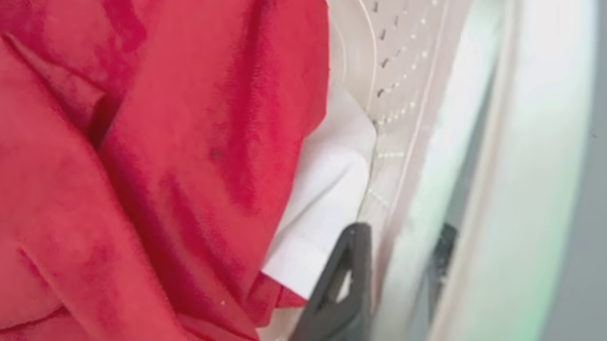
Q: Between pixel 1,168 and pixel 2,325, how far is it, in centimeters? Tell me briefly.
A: From pixel 2,325 to pixel 1,168 it is 5.4 centimeters.
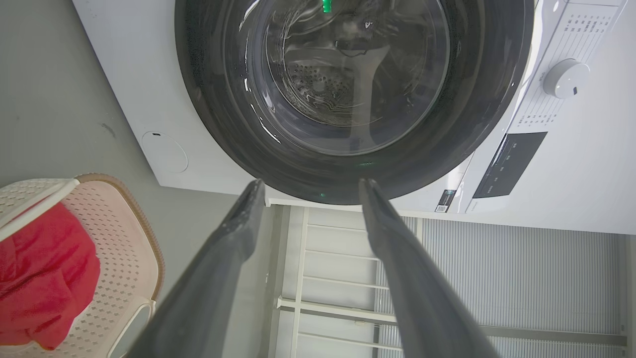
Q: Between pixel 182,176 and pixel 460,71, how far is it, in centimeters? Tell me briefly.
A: From pixel 460,71 to pixel 182,176 it is 61.9 centimeters.
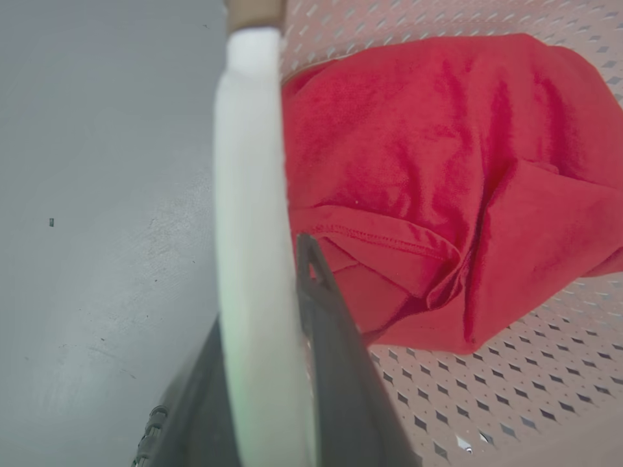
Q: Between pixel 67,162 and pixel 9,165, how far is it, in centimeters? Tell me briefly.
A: From pixel 9,165 to pixel 67,162 it is 6.7 centimeters.
